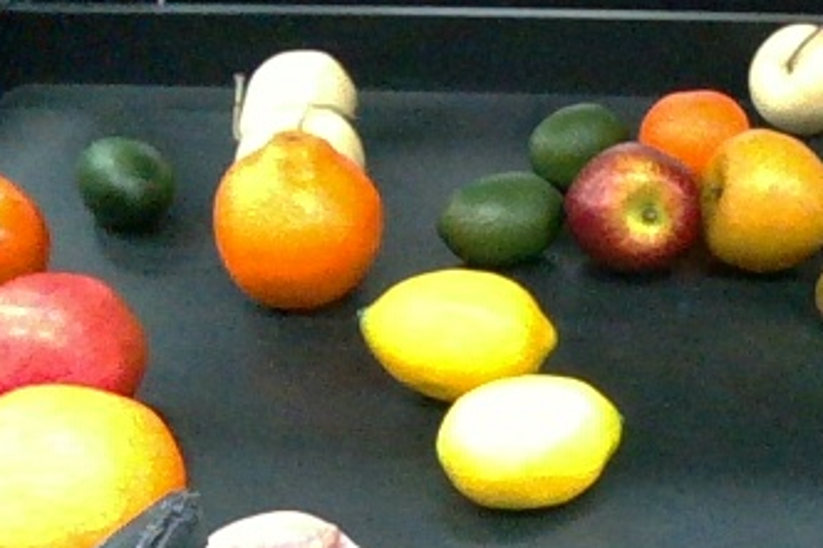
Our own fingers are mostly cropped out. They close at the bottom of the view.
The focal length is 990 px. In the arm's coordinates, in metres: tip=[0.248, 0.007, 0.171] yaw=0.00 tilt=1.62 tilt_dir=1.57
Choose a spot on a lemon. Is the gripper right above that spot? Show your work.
Lemon: at (529, 442)
Where the gripper would land: below the image
Error right in the image ≈ -0.021 m
Error up in the image ≈ 0.283 m
Image right, in the arm's axes = (cos(yaw), sin(yaw)) = (cos(0.00), sin(0.00)) = (1.000, 0.000)
Image up, in the arm's axes = (-sin(yaw), cos(yaw)) = (0.000, 1.000)
Move = error right × image right + error up × image up = -0.021 × (1.000, 0.000) + 0.283 × (0.000, 1.000) = (-0.021, 0.283) m
Goal = tip + move = (0.248, 0.007) + (-0.021, 0.283) = (0.227, 0.290) m
Distance to move = √((-0.021)² + 0.283²) = 0.284 m
Lined up (within 0.02 m)? 0.284 ≥ 0.02, so no
